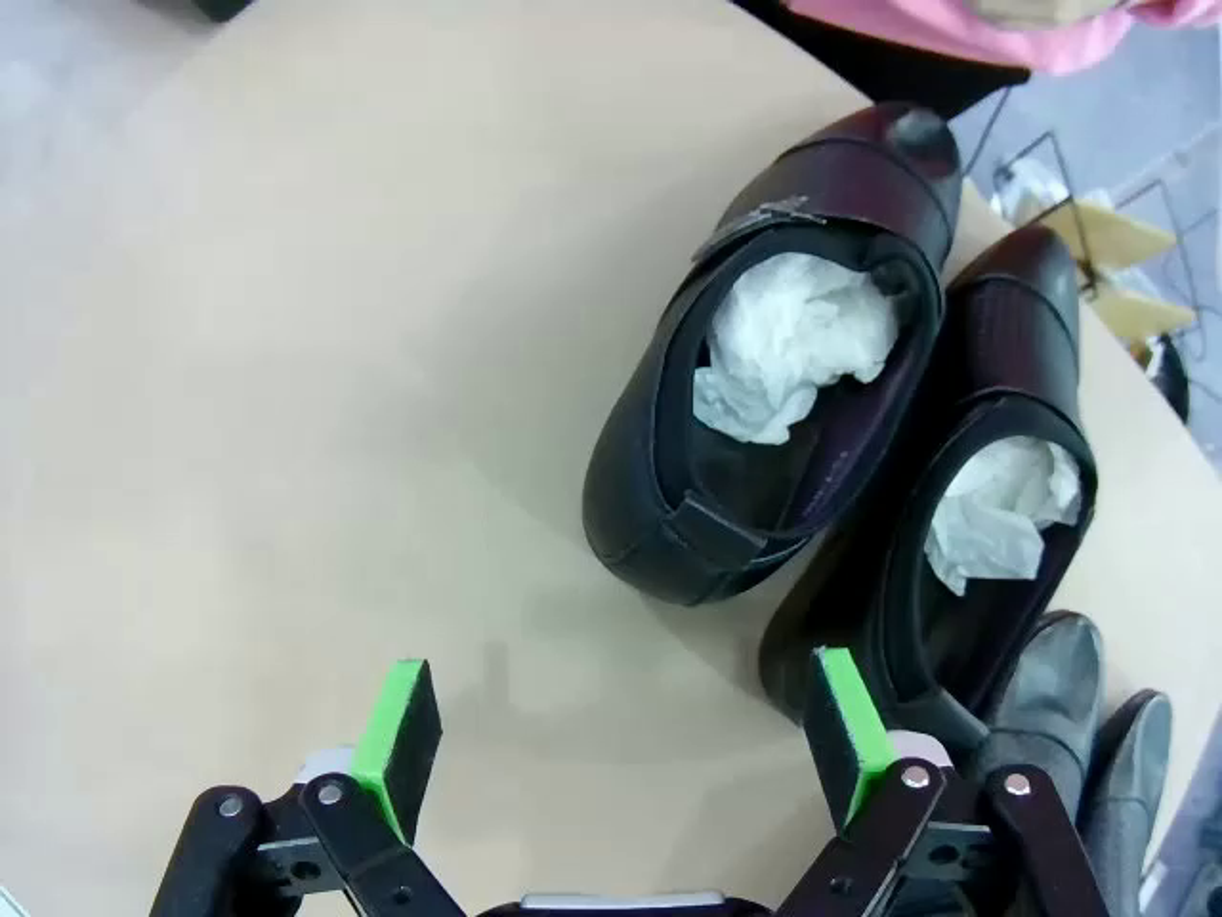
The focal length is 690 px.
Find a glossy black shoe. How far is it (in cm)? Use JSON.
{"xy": [694, 514], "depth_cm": 18.4}
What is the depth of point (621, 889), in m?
0.244
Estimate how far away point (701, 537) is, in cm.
18.4
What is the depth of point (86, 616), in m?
0.225
